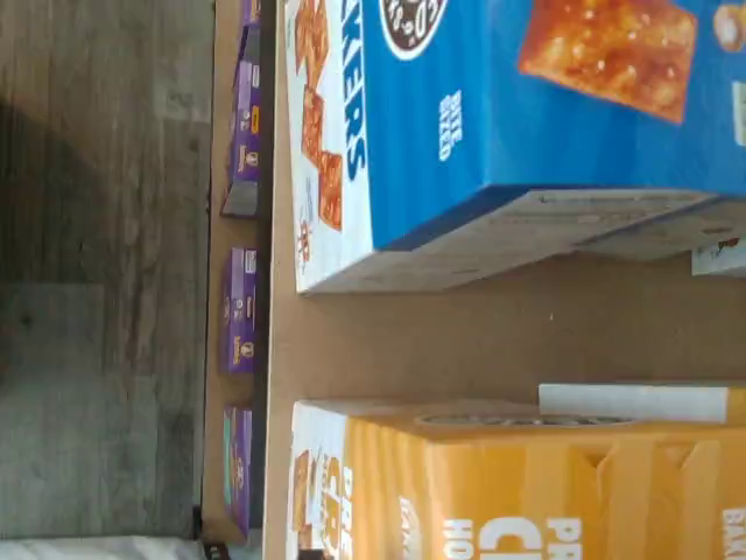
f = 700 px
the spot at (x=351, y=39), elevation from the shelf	12.2 cm.
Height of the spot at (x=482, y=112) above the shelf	21.0 cm.
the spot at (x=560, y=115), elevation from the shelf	21.5 cm.
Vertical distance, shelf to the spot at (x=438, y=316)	0.0 cm.
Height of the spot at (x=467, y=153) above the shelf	20.2 cm.
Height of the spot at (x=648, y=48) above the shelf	21.8 cm.
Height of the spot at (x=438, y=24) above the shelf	18.8 cm.
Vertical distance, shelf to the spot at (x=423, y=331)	0.0 cm.
